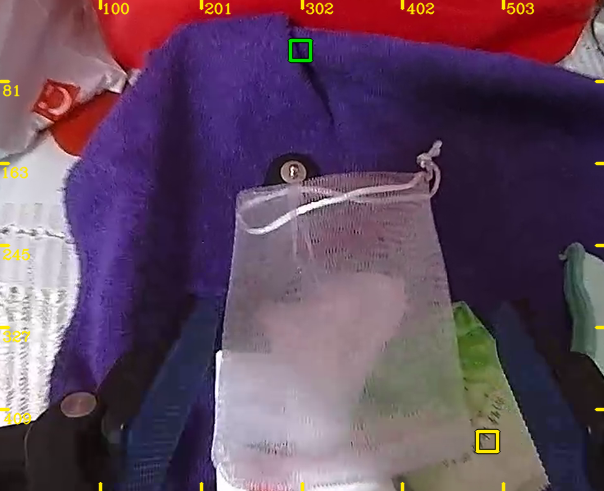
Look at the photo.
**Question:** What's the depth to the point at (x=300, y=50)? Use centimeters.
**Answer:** Roughly 19.0 cm from the viewpoint.

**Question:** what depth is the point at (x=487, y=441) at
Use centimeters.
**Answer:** It's about 14.8 cm away.

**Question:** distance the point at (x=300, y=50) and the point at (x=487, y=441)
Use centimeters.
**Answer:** The distance is about 16.0 cm.

